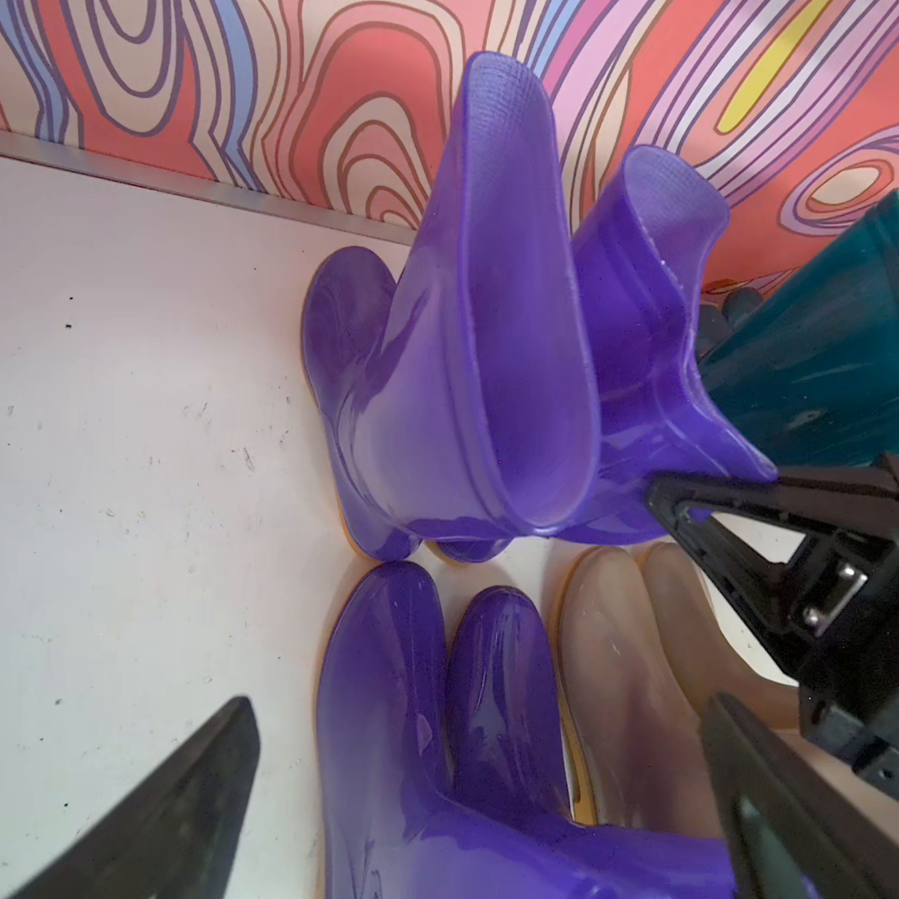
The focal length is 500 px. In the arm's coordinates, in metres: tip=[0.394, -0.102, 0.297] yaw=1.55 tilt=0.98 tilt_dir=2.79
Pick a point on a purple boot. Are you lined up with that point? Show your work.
Purple boot: at (504, 728)
Spot straight below the gripper: (291, 702)
Offset right in the picture ≈ 0.127 m
Offset up in the picture ≈ -0.015 m
Picture right, in the arm's axes = (cos(yaw), sin(yaw)) = (cos(1.55), sin(1.55)) = (0.021, 1.000)
Picture up, in the arm's axes = (-sin(yaw), cos(yaw)) = (-1.000, 0.021)
Move = offset right × picture right + offset up × picture up = 0.127 × (0.021, 1.000) + (-0.015) × (-1.000, 0.021) = (0.018, 0.127) m
Goal = tip + move = (0.394, -0.102) + (0.018, 0.127) = (0.412, 0.025) m
Length of the move = √(0.018² + 0.127²) = 0.128 m
Lined up (within 0.02 m)? 0.128 ≥ 0.02, so no
